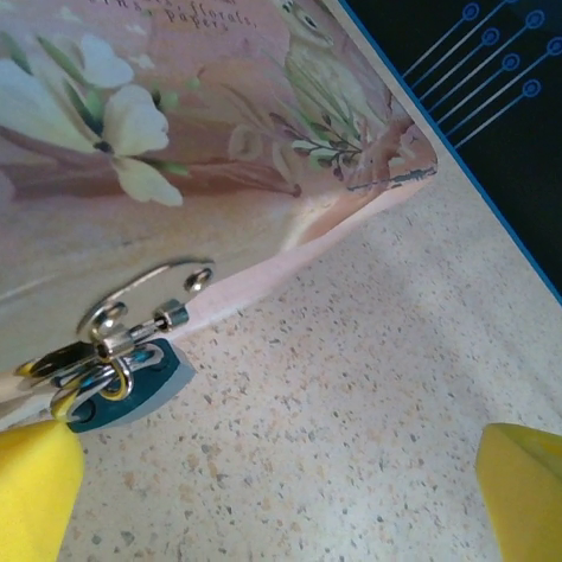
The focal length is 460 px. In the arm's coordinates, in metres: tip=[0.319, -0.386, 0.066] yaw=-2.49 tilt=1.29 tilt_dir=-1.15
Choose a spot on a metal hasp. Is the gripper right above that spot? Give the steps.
Metal hasp: pixel (148, 291)
Going straight down, the gripper lands at: (158, 504)
Gap right in the picture ≈ -0.040 m
Gap up in the picture ≈ 0.009 m
Picture right, in the arm's axes = (cos(yaw), sin(yaw)) = (cos(-2.49), sin(-2.49)) = (-0.795, -0.606)
Picture up, in the arm's axes = (-sin(yaw), cos(yaw)) = (0.606, -0.795)
Move = gap right × picture right + gap up × picture up = -0.040 × (-0.795, -0.606) + 0.009 × (0.606, -0.795) = (0.037, 0.017) m
Goal = tip + move = (0.319, -0.386) + (0.037, 0.017) = (0.356, -0.369) m
Distance to move = √(0.037² + 0.017²) = 0.041 m
Lined up (within 0.02 m)? 0.041 ≥ 0.02, so no
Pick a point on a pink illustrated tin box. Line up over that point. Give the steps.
Pink illustrated tin box: pixel (132, 171)
Going straight down, the gripper lands at: (158, 504)
Gap right in the picture ≈ -0.050 m
Gap up in the picture ≈ 0.019 m
Picture right, in the arm's axes = (cos(yaw), sin(yaw)) = (cos(-2.49), sin(-2.49)) = (-0.795, -0.606)
Picture up, in the arm's axes = (-sin(yaw), cos(yaw)) = (0.606, -0.795)
Move = gap right × picture right + gap up × picture up = -0.050 × (-0.795, -0.606) + 0.019 × (0.606, -0.795) = (0.051, 0.015) m
Goal = tip + move = (0.319, -0.386) + (0.051, 0.015) = (0.370, -0.371) m
Distance to move = √(0.051² + 0.015²) = 0.053 m
Lined up to begin with (within 0.02 m)? 0.053 ≥ 0.02, so no
